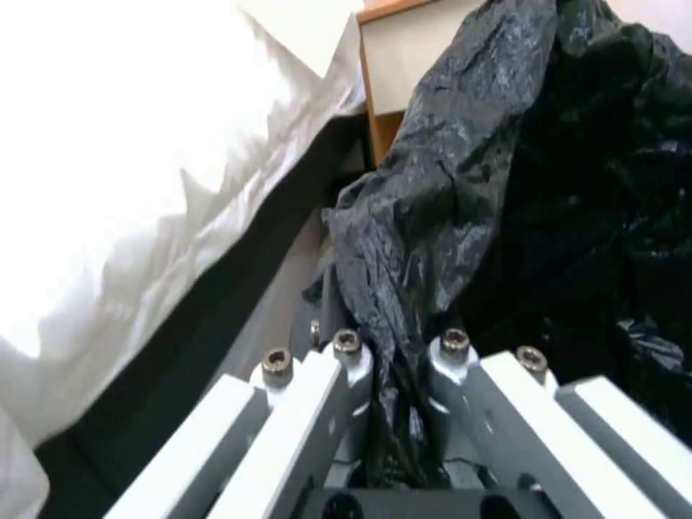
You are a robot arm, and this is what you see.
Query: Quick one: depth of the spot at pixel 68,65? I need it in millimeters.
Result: 279 mm.
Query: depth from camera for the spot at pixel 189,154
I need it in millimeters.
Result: 360 mm.
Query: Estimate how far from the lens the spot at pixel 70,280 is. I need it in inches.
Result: 9.7 in.
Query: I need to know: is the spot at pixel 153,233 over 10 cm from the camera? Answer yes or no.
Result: Yes.
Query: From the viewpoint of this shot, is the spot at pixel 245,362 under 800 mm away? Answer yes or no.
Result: Yes.
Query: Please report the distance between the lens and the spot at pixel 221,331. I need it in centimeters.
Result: 46.7 cm.
